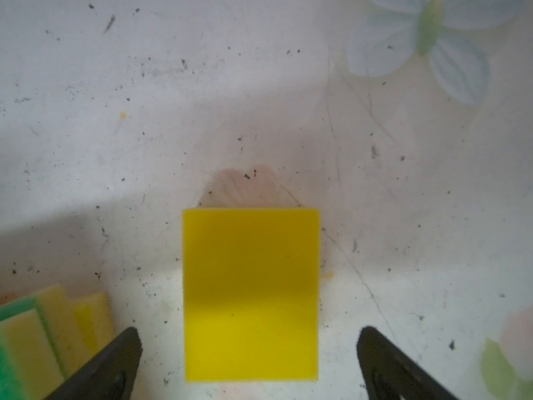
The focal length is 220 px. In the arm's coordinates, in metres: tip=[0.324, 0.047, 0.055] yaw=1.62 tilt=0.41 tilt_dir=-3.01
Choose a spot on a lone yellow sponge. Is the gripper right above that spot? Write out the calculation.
Lone yellow sponge: at (251, 294)
Spot straight below the gripper: (252, 312)
Error right in the image ~ -0.001 m
Error up in the image ~ 0.009 m
Image right, in the arm's axes = (cos(yaw), sin(yaw)) = (cos(1.62), sin(1.62)) = (-0.049, 0.999)
Image up, in the arm's axes = (-sin(yaw), cos(yaw)) = (-0.999, -0.049)
Move = error right * image right + error up * image up = -0.001 * (-0.049, 0.999) + 0.009 * (-0.999, -0.049) = (-0.009, -0.001) m
Target = tip + move = (0.324, 0.047) + (-0.009, -0.001) = (0.315, 0.046) m
Distance to move = sqrt((-0.009)**2 + (-0.001)**2) = 0.009 m
Lined up (within 0.02 m)? 0.009 < 0.02, so yes
